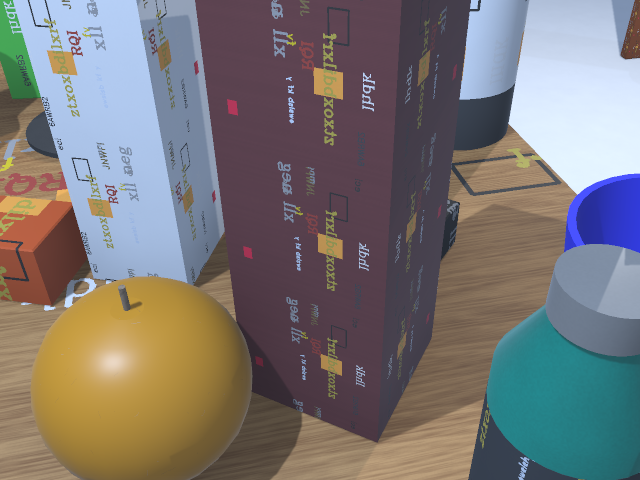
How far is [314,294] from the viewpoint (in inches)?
9.68

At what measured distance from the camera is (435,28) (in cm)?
20.1

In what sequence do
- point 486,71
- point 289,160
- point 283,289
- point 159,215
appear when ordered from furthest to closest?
1. point 486,71
2. point 159,215
3. point 283,289
4. point 289,160

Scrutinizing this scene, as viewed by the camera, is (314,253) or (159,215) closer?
(314,253)

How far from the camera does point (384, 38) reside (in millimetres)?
177

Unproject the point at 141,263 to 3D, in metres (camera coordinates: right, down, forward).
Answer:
(-0.095, 0.013, 0.353)

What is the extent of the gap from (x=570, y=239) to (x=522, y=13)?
259 millimetres

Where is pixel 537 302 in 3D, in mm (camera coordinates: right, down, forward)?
(114, 33, 348)

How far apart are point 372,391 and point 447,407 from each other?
0.166ft

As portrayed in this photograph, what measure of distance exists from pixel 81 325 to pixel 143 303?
2.2cm

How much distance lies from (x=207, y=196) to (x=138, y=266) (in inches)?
2.10

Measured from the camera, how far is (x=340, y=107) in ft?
0.641

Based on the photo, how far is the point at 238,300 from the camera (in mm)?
269

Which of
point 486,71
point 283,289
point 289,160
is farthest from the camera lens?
point 486,71

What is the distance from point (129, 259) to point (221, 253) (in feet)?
0.181

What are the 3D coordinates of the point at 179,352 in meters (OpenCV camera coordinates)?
(-0.048, 0.039, 0.228)

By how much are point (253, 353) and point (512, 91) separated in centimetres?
29.7

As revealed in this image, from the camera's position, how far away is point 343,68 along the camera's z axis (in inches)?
7.39

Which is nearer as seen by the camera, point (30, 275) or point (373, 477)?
point (373, 477)

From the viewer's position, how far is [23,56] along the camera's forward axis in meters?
0.540

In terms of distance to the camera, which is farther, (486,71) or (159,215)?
(486,71)

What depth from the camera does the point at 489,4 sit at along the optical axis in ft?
1.365

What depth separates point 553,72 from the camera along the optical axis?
2.180 metres
